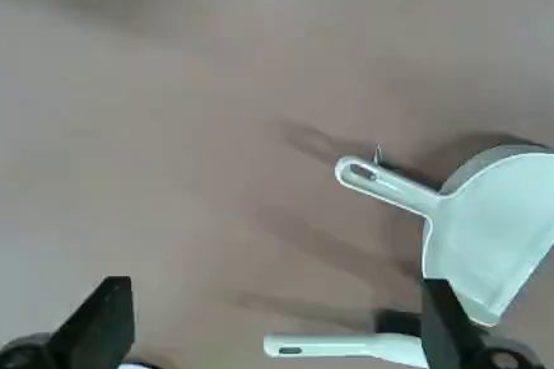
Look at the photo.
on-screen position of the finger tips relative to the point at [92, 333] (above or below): above
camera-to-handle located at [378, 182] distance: 532 millimeters
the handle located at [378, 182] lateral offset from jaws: right 80 millimeters
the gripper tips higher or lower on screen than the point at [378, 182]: lower
